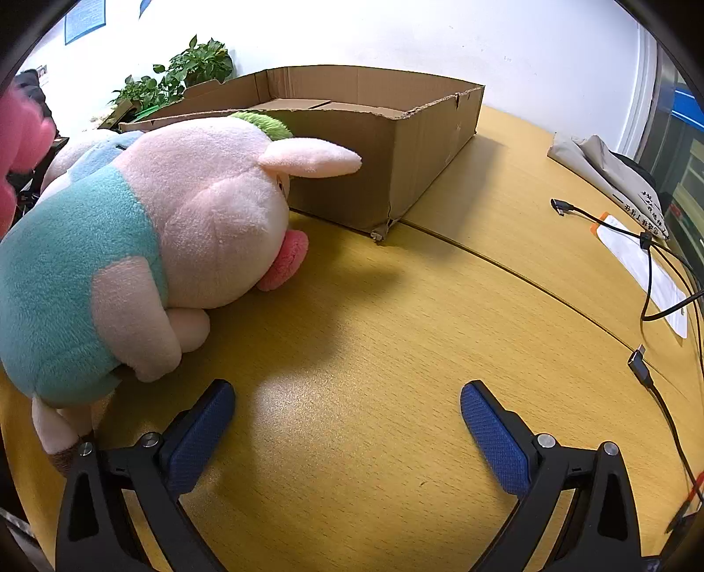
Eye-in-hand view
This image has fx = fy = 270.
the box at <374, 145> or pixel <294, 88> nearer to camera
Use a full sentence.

Depth-wise, of the box at <374, 145> and pixel <294, 88>, the nearer is the box at <374, 145>.

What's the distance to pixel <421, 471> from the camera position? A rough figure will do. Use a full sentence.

Pixel <421, 471> has a depth from the camera of 0.10 m.

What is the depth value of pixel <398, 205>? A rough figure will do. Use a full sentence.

Pixel <398, 205> lies at roughly 0.17 m from the camera.

